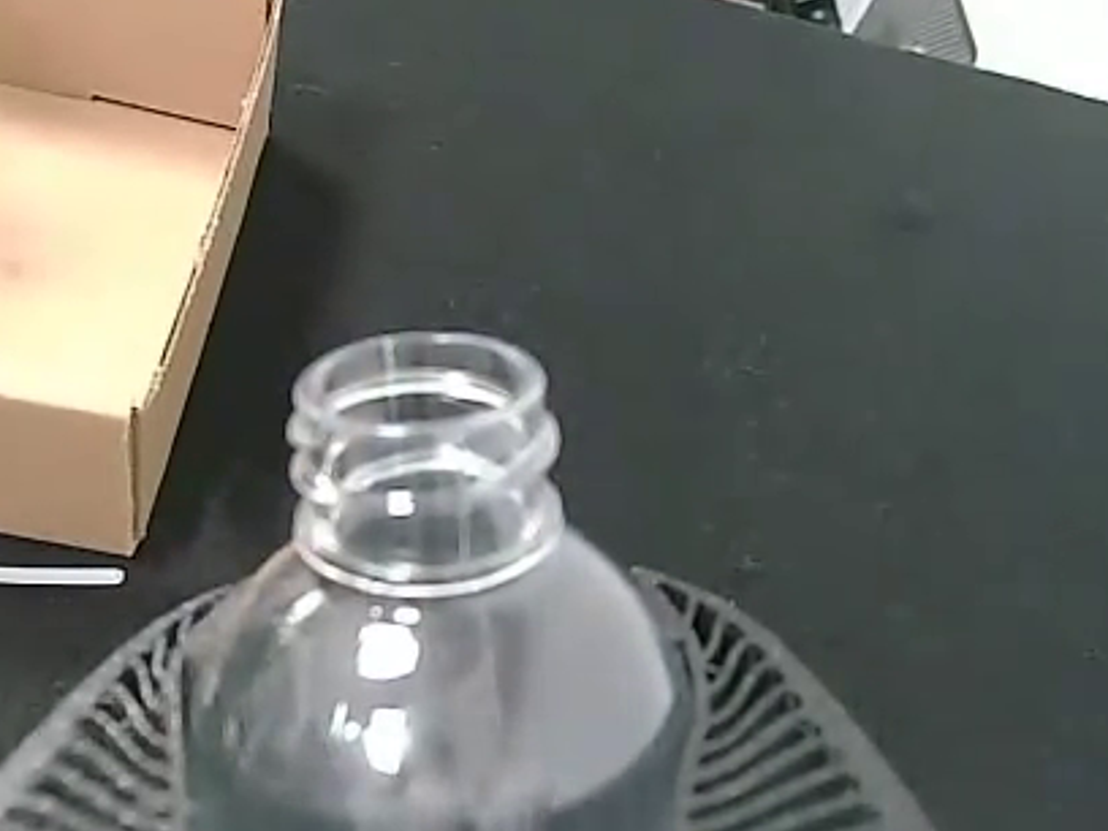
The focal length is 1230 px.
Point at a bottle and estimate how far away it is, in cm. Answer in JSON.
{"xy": [438, 702], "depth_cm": 11.9}
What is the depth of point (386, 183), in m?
0.347
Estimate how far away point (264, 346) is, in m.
0.305
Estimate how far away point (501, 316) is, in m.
0.323
